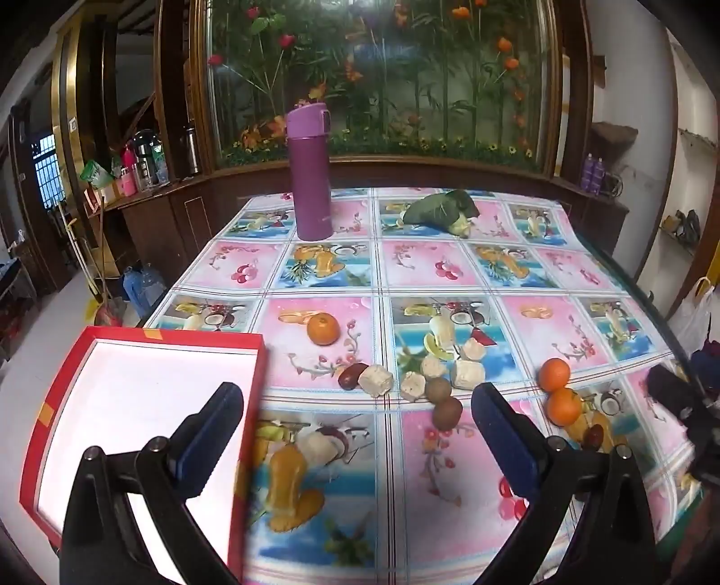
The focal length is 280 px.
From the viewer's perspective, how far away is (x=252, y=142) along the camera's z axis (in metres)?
1.156

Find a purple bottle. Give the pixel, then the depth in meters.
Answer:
(311,176), 0.388 meters

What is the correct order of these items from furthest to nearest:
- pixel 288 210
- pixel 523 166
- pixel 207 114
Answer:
1. pixel 523 166
2. pixel 207 114
3. pixel 288 210

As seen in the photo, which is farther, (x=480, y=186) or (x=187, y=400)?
(x=480, y=186)

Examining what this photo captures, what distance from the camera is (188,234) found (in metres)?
1.282

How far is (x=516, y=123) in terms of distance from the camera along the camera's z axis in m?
1.043

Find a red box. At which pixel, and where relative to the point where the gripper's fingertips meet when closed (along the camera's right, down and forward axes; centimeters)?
(135, 405), offset (-21.6, 6.4, 6.2)

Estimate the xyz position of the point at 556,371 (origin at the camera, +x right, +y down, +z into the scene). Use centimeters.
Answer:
(18.3, 6.2, 20.1)

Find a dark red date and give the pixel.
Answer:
(349, 376)

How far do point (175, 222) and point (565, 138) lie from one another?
7.407ft

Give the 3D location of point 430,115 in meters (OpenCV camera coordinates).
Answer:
(0.357, -0.915, 1.090)

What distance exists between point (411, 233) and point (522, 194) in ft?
3.728

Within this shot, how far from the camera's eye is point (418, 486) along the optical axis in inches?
6.48

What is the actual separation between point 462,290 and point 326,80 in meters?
1.225

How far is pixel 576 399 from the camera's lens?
174mm

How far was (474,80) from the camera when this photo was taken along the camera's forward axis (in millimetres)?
940

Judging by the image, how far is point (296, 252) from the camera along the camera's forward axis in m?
0.426

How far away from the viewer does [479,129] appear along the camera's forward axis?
1.107 meters

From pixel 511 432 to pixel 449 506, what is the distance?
0.129 meters

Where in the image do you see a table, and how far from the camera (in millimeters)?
(450,270), 376 millimeters

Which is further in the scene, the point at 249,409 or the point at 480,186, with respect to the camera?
the point at 480,186
